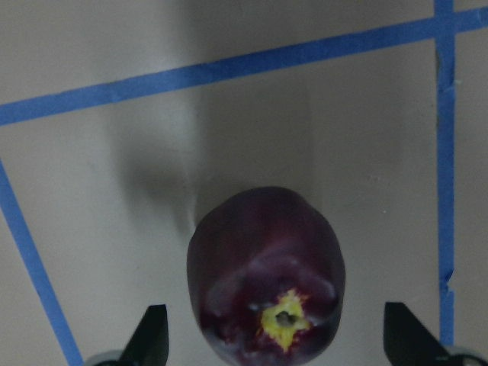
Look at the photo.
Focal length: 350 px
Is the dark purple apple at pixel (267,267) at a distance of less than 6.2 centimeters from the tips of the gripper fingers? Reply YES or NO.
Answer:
YES
